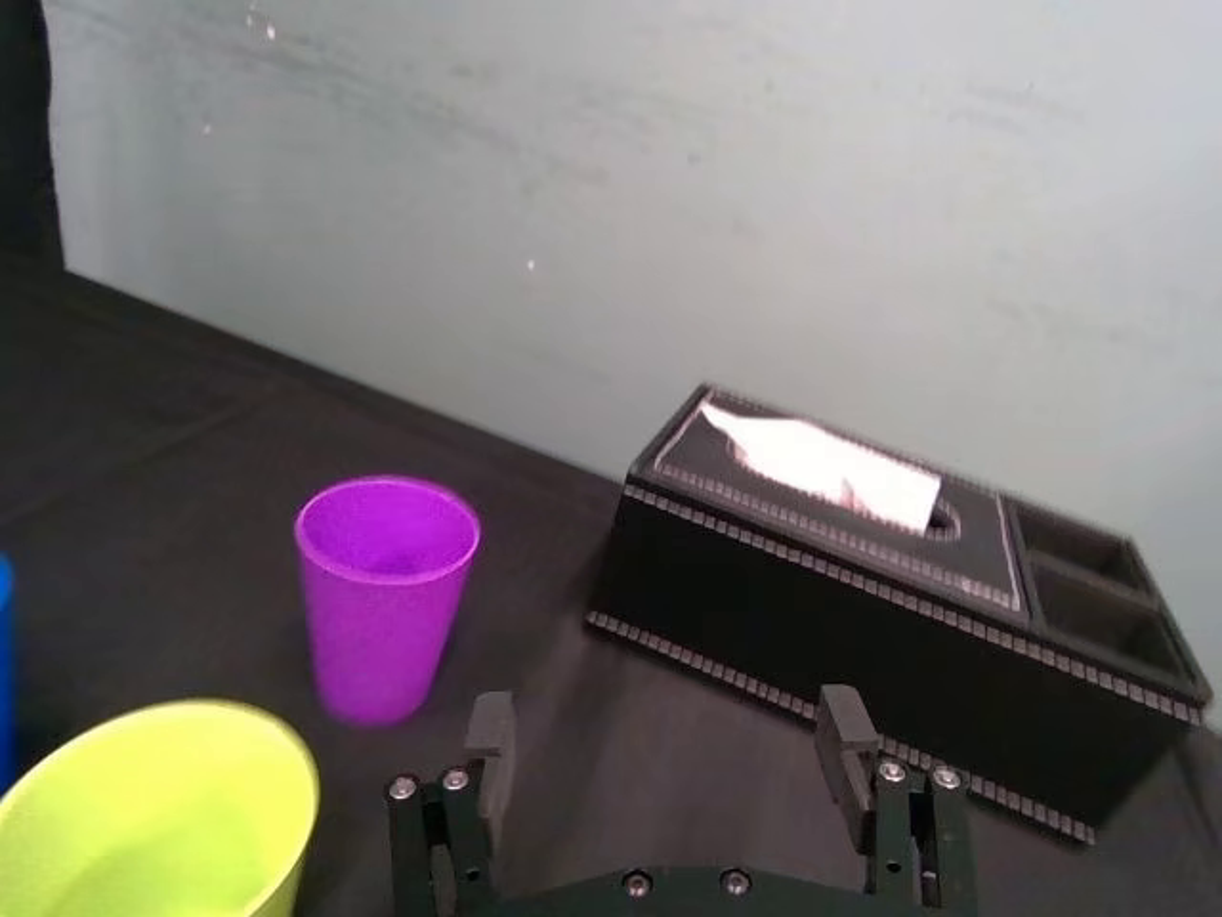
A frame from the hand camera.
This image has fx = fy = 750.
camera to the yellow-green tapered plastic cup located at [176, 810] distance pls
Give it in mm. 194 millimetres from the camera.
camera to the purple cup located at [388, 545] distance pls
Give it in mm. 307 millimetres from the camera.
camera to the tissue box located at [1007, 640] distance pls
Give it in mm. 291 millimetres from the camera.
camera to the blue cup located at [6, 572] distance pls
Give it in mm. 212 millimetres from the camera.
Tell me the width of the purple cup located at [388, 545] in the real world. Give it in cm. That'd be about 5.4 centimetres.
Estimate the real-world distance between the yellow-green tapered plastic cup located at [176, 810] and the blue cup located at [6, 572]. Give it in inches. About 3.4 inches apart.
